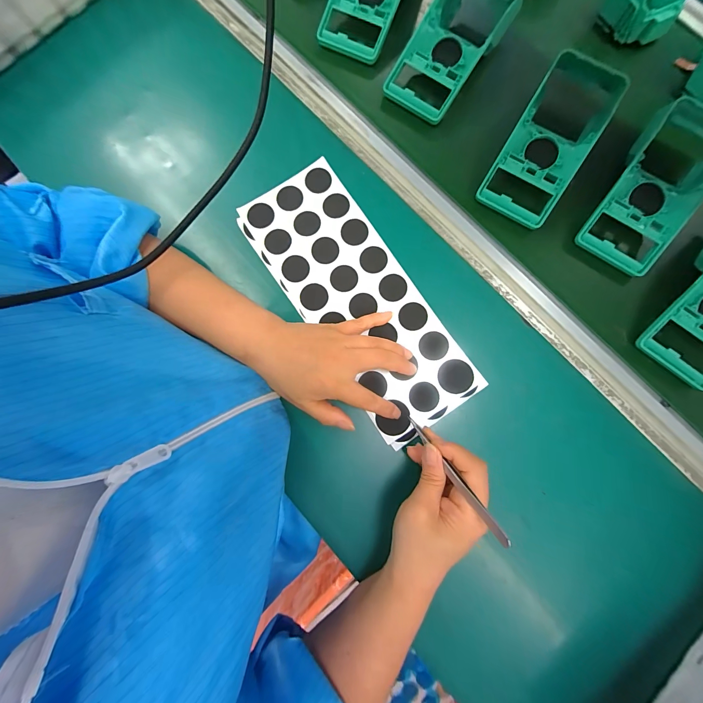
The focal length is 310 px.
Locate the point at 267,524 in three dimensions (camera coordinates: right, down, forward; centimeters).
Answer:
(-5.7, 11.7, 20.7)

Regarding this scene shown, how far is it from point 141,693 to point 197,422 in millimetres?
133

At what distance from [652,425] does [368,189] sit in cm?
38.7

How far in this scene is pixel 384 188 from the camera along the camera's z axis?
352mm

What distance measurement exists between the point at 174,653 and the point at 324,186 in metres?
0.390

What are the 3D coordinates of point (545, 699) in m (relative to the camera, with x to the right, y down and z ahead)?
(0.169, 0.303, 0.268)

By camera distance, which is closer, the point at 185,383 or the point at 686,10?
the point at 185,383

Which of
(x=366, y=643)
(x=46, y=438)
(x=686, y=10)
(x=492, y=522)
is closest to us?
(x=46, y=438)

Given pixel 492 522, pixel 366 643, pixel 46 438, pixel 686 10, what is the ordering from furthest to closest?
1. pixel 686 10
2. pixel 366 643
3. pixel 492 522
4. pixel 46 438

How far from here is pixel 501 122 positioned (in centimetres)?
35.6

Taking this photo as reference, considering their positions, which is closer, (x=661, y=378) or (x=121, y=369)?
(x=121, y=369)

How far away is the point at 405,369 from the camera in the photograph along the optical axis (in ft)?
0.989

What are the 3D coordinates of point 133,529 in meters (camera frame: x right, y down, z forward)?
(-0.123, 0.101, 0.174)

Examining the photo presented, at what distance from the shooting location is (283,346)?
0.900ft

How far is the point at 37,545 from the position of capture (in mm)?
148

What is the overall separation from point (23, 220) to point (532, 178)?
460mm

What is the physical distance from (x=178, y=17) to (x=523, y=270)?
0.540 meters

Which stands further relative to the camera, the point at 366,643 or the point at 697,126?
the point at 697,126

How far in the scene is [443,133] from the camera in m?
0.371

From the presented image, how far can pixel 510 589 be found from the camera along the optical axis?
0.971 feet

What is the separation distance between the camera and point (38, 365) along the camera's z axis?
6.93 inches

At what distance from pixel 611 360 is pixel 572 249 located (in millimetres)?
128

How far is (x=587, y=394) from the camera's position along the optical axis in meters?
0.309
